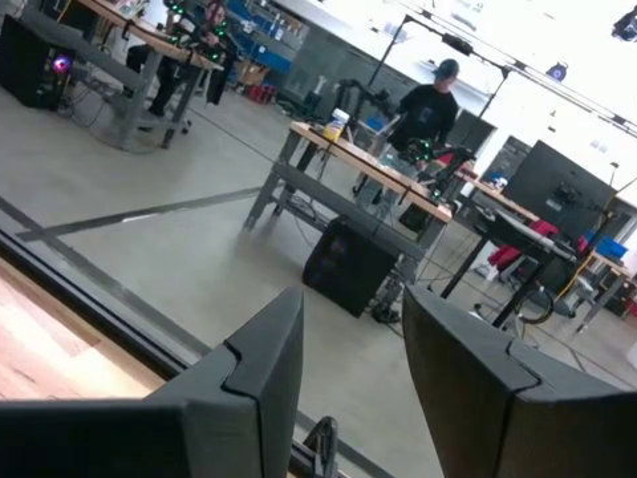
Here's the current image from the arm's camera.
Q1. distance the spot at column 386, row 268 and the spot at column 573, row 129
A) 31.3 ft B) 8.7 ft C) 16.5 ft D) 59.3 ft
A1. B

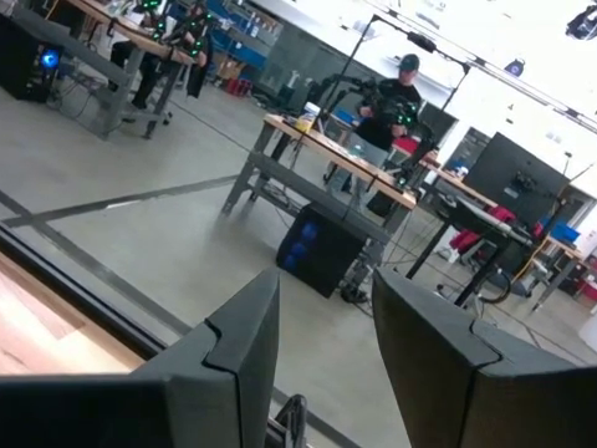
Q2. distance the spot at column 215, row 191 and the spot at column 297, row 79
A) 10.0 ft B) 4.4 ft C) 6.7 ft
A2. C

